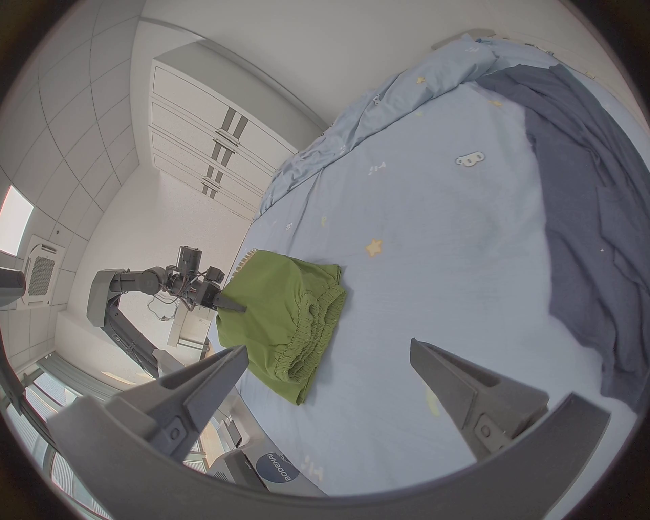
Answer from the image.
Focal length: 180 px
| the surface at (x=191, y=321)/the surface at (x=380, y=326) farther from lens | The surface at (x=191, y=321). |
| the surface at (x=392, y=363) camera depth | 7.7 inches. |
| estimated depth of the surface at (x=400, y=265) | 10.0 inches. |
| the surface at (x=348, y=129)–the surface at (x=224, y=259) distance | 112.0 inches. |
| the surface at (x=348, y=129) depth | 22.9 inches. |
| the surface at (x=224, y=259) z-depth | 107.8 inches. |
